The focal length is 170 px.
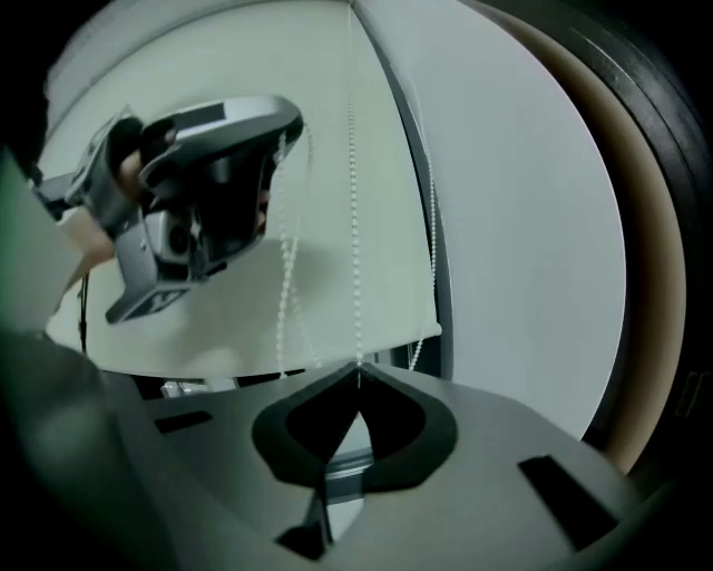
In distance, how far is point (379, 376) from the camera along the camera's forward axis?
8.3cm

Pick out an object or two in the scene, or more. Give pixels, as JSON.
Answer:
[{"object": "chain", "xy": [354, 222]}]

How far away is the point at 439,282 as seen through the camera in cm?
28.2

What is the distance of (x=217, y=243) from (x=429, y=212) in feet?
1.025

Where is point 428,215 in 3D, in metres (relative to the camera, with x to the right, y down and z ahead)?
(0.131, -0.123, 0.283)

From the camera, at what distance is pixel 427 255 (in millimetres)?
293

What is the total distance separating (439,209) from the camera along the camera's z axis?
0.272m

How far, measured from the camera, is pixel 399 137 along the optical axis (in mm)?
279

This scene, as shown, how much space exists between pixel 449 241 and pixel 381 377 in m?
0.272

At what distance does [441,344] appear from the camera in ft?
0.939

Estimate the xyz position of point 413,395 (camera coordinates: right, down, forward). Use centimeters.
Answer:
(2.5, 5.0, 6.4)

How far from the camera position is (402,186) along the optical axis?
0.936 feet

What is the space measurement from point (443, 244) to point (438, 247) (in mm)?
10

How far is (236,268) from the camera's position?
0.229m
